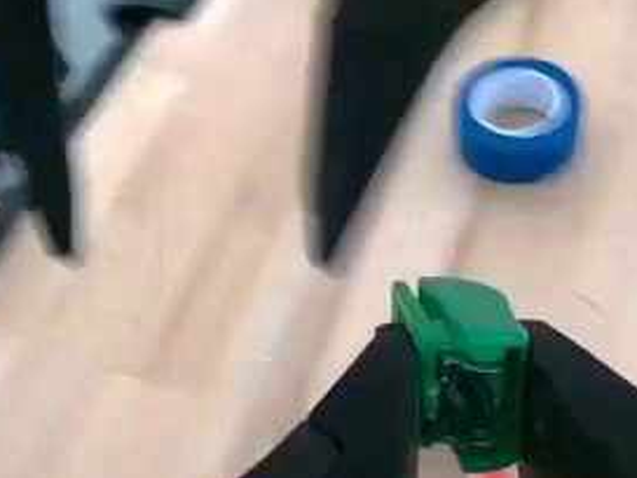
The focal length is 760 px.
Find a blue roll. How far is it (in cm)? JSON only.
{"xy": [516, 94], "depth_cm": 36.8}
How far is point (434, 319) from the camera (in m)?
0.107
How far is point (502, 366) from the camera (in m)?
0.096
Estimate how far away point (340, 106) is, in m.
0.155
